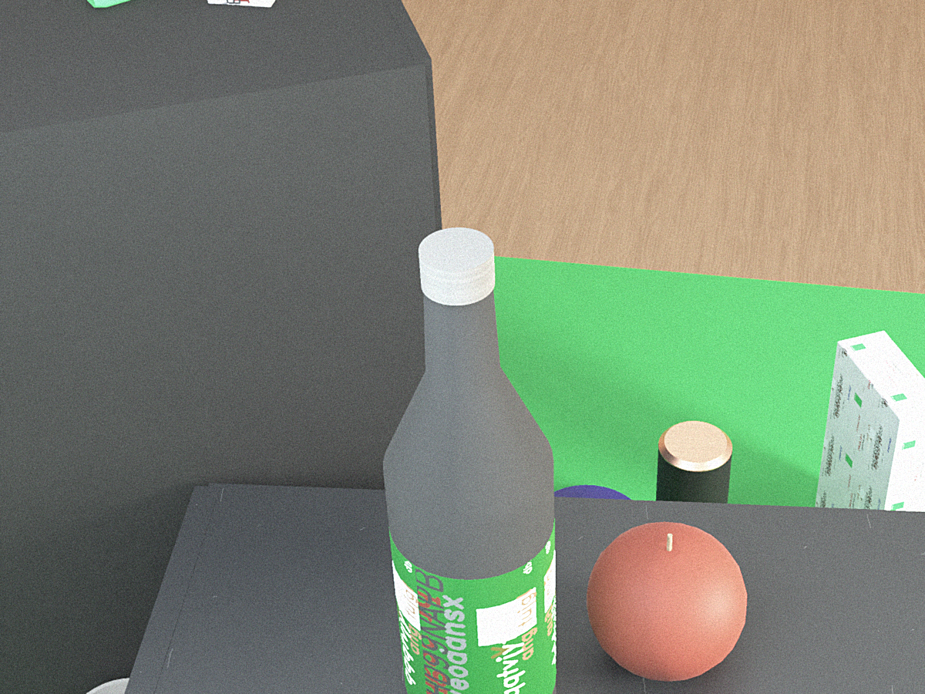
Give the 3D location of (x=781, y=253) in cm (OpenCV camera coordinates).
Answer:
(65.0, -19.1, 314.4)

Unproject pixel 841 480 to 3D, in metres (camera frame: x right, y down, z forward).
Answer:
(0.291, 0.102, 1.184)

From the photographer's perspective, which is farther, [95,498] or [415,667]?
[95,498]

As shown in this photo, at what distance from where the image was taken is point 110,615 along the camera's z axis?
3.318 feet

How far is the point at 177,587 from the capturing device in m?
0.886

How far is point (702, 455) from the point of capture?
3.621ft

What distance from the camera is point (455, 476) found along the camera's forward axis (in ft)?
2.137

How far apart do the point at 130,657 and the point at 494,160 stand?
8.297 feet

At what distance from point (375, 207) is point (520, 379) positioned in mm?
537

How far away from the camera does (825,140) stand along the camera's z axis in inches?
136.83

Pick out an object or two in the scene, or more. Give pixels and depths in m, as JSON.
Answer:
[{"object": "box", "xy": [873, 429], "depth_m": 1.111}]

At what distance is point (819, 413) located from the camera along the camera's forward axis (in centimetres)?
133.4

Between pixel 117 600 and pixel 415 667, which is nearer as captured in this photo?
pixel 415 667

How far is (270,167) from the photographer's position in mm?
839

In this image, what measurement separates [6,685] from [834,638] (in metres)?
0.544

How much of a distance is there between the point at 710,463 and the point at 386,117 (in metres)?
0.398

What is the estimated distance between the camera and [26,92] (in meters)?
0.820

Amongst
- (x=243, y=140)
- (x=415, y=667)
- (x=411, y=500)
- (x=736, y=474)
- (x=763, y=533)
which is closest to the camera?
(x=411, y=500)
